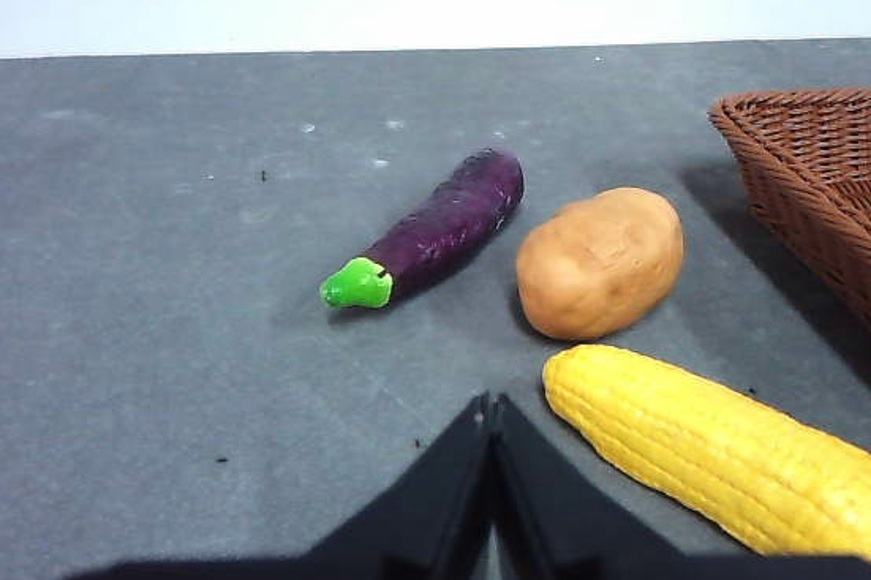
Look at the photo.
The physical width of the eggplant comes out to 3.7 cm.
In the comparison between the corn and the potato, the closer to the camera is the corn.
The width across the potato works out to 8.4 cm.
Measured in 3D, the distance from the eggplant near column 433, row 228 to the table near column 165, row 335 is 13.5 cm.
The estimated distance from the potato near column 599, row 259 to the corn near column 724, row 449 is 10.3 cm.
